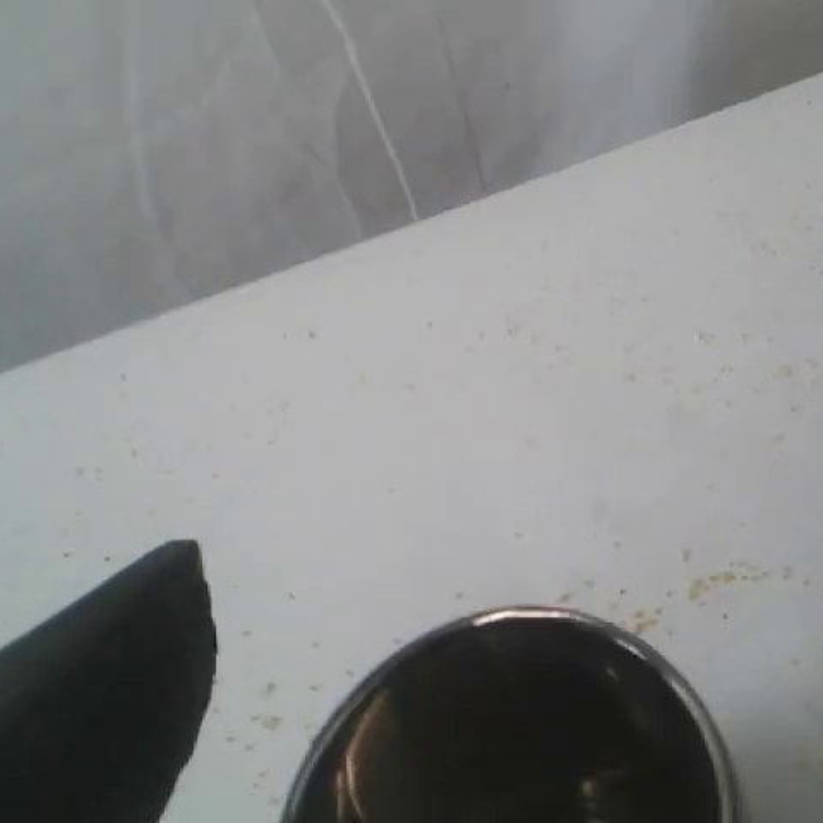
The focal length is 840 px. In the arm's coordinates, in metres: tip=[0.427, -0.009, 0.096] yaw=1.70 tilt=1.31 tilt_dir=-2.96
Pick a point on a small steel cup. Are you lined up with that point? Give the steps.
Small steel cup: at (516, 715)
Where the gripper would land if lowered straight down: (586, 810)
Error right in the image ≈ -0.011 m
Error up in the image ≈ 0.014 m
Image right, in the arm's axes = (cos(yaw), sin(yaw)) = (cos(1.70), sin(1.70)) = (-0.129, 0.992)
Image up, in the arm's axes = (-sin(yaw), cos(yaw)) = (-0.992, -0.129)
Move = error right × image right + error up × image up = -0.011 × (-0.129, 0.992) + 0.014 × (-0.992, -0.129) = (-0.012, -0.013) m
Goal = tip + move = (0.427, -0.009) + (-0.012, -0.013) = (0.415, -0.022) m
Distance to move = √((-0.012)² + (-0.013)²) = 0.018 m
Lined up (within 0.02 m)? 0.018 < 0.02, so yes
